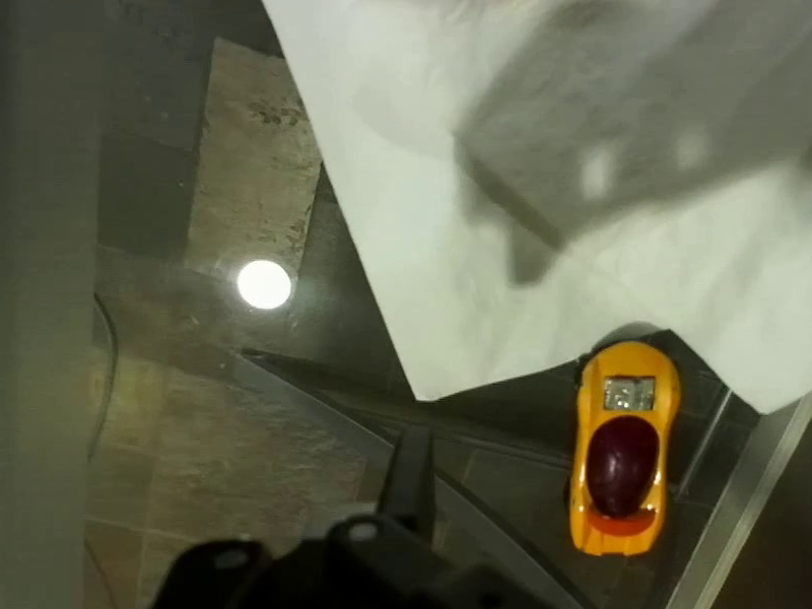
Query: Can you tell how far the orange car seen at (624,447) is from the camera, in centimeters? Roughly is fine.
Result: Roughly 22 centimeters
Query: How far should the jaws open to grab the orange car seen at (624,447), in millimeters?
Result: Roughly 27 millimeters
